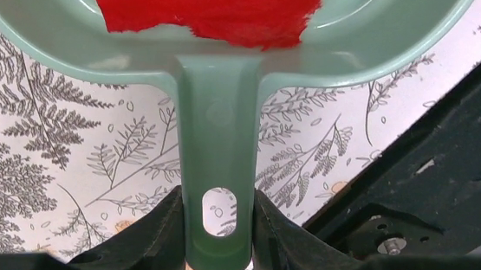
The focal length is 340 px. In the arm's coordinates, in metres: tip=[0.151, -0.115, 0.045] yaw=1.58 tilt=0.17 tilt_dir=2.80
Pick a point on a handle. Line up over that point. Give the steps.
Handle: pixel (217, 99)
Going straight down, the gripper lands at: (219, 195)
Error right in the image ≈ -0.001 m
Error up in the image ≈ 0.054 m
Image right, in the arm's axes = (cos(yaw), sin(yaw)) = (cos(1.58), sin(1.58)) = (-0.009, 1.000)
Image up, in the arm's axes = (-sin(yaw), cos(yaw)) = (-1.000, -0.009)
Move = error right × image right + error up × image up = -0.001 × (-0.009, 1.000) + 0.054 × (-1.000, -0.009) = (-0.054, -0.001) m
Target = tip + move = (0.151, -0.115) + (-0.054, -0.001) = (0.097, -0.116) m
Distance to move = √((-0.054)² + (-0.001)²) = 0.054 m
Lined up already (within 0.02 m)? 0.054 ≥ 0.02, so no
